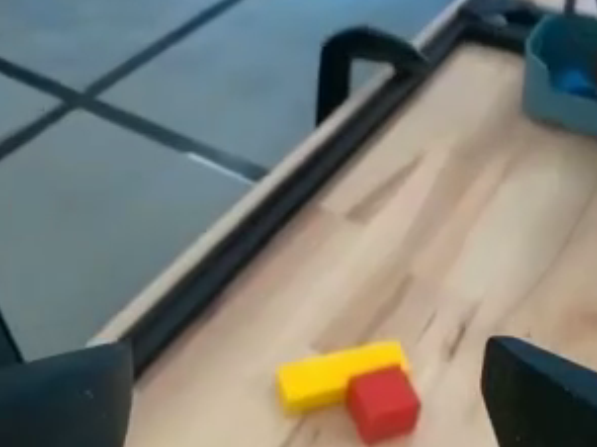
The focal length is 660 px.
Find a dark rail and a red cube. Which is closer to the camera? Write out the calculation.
Dark rail: at (332, 152), depth ≈ 53.4 cm
Red cube: at (381, 403), depth ≈ 35.0 cm
Comparison: 35.0 < 53.4
Closer: red cube
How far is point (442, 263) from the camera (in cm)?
45.5
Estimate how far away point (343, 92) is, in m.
0.640
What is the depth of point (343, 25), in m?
2.460
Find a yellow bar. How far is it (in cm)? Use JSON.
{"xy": [338, 377], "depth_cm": 37.5}
